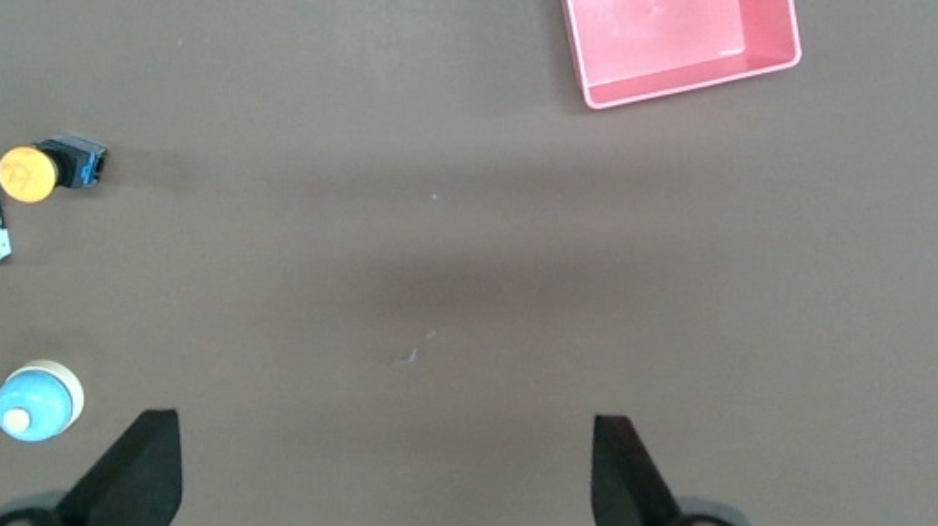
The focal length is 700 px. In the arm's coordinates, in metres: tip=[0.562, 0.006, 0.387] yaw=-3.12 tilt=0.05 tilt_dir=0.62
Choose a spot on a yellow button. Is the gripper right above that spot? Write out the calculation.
Yellow button: pixel (26, 169)
Where the gripper would land: (442, 181)
Error right in the image ≈ -0.282 m
Error up in the image ≈ 0.023 m
Image right, in the arm's axes = (cos(yaw), sin(yaw)) = (cos(-3.12), sin(-3.12)) = (-1.000, -0.022)
Image up, in the arm's axes = (-sin(yaw), cos(yaw)) = (0.022, -1.000)
Move = error right * image right + error up * image up = -0.282 * (-1.000, -0.022) + 0.023 * (0.022, -1.000) = (0.283, -0.017) m
New position = tip + move = (0.562, 0.006) + (0.283, -0.017) = (0.845, -0.011) m
Distance to move = sqrt(0.283^2 + (-0.017)^2) = 0.284 m
Lined up (within 0.02 m)? 0.284 >= 0.02, so no
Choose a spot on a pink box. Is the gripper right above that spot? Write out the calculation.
Pink box: pixel (679, 6)
Where the gripper would land: (442, 181)
Error right in the image ≈ 0.179 m
Error up in the image ≈ 0.130 m
Image right, in the arm's axes = (cos(yaw), sin(yaw)) = (cos(-3.12), sin(-3.12)) = (-1.000, -0.022)
Image up, in the arm's axes = (-sin(yaw), cos(yaw)) = (0.022, -1.000)
Move = error right * image right + error up * image up = 0.179 * (-1.000, -0.022) + 0.130 * (0.022, -1.000) = (-0.176, -0.134) m
New position = tip + move = (0.562, 0.006) + (-0.176, -0.134) = (0.386, -0.128) m
Distance to move = sqrt((-0.176)^2 + (-0.134)^2) = 0.221 m
Lined up (within 0.02 m)? 0.221 >= 0.02, so no
